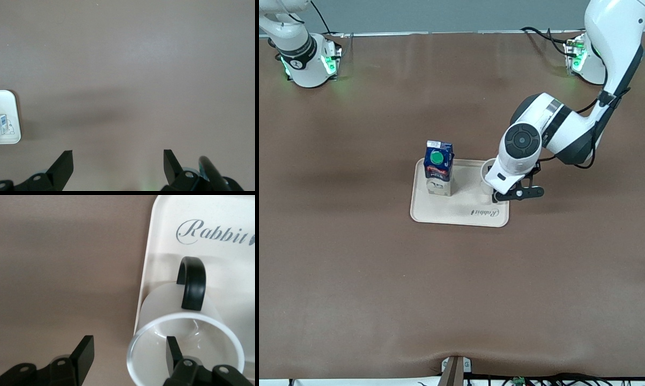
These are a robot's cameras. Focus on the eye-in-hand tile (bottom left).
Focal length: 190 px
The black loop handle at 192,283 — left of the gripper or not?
No
